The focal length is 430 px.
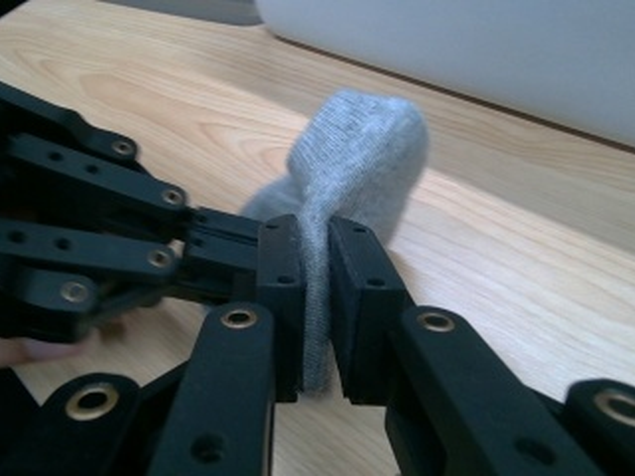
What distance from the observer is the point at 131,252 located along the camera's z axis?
0.104m

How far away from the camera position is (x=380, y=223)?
11.7 cm

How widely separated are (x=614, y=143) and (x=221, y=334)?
174mm

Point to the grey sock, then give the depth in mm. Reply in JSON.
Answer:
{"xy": [354, 159], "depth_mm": 91}

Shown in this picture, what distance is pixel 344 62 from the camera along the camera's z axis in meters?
0.236

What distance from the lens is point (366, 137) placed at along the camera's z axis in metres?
0.092

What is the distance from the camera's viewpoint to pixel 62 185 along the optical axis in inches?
4.35

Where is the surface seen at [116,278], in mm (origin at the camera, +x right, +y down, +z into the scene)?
(-50, 10, 102)

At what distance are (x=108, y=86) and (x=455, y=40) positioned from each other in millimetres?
212

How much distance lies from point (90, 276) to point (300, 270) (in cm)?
5.5

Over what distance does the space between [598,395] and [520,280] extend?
9.1 cm

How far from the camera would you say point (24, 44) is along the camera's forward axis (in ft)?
1.098

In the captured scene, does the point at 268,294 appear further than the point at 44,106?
No

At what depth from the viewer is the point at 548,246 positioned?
0.500ft

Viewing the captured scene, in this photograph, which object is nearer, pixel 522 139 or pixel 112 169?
pixel 112 169

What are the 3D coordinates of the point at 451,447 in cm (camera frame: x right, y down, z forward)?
(1.6, 2.5, 5.3)

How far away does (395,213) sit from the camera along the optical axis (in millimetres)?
120
